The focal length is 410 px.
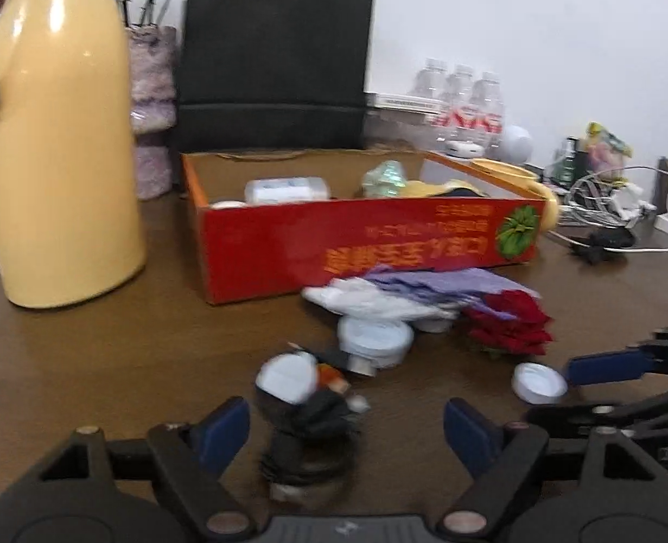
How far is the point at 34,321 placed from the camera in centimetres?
24.0

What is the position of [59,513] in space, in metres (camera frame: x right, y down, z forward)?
(-0.050, 0.042, 0.050)

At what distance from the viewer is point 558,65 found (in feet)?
2.308

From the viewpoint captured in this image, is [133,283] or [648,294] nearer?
[133,283]

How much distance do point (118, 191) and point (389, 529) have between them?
0.302 meters

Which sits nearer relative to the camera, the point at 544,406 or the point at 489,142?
the point at 544,406

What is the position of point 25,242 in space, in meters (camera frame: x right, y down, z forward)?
(-0.224, -0.027, 0.229)

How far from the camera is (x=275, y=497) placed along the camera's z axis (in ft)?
0.479

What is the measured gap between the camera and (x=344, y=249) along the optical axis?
294 mm

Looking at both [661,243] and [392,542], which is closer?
[392,542]

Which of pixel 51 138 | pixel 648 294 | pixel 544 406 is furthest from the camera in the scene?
pixel 648 294

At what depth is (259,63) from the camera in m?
0.472

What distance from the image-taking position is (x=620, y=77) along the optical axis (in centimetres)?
75.8

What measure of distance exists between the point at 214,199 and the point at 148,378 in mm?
293

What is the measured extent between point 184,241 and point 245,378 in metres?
0.212

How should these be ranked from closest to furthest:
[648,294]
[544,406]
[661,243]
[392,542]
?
[392,542] → [544,406] → [648,294] → [661,243]

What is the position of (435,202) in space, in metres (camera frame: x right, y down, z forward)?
(0.079, -0.055, 0.306)

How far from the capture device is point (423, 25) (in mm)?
603

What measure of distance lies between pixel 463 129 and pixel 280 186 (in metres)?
0.414

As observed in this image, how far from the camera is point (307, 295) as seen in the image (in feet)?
0.888

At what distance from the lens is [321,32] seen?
47.4 cm

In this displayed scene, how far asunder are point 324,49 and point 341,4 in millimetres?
72

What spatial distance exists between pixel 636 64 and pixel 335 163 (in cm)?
95.5
